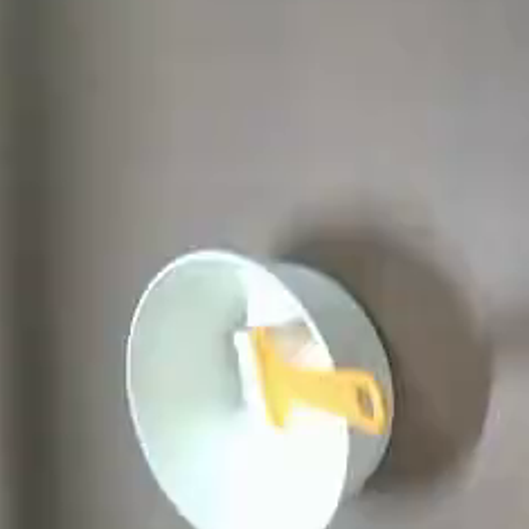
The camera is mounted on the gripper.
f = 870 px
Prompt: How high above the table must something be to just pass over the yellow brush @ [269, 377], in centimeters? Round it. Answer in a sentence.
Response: The top of the yellow brush @ [269, 377] is 7 cm above the table.

